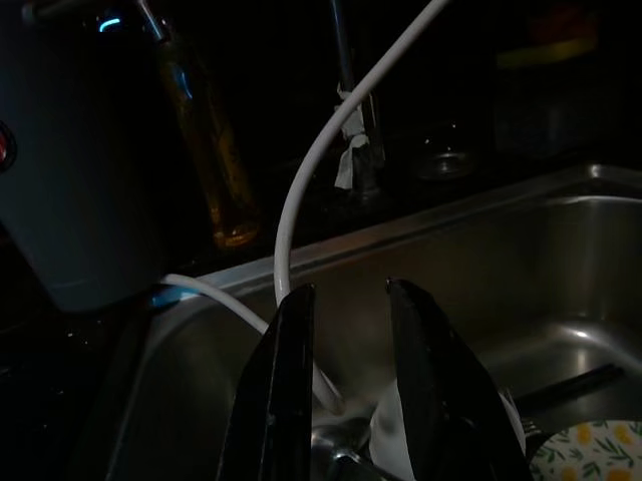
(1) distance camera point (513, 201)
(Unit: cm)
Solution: About 44cm
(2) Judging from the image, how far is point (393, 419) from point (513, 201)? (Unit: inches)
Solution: About 10in
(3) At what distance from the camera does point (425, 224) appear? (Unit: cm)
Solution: About 44cm
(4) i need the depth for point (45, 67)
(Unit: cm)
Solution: About 29cm
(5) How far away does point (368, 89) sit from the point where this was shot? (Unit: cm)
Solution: About 32cm
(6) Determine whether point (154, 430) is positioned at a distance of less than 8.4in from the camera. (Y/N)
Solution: N
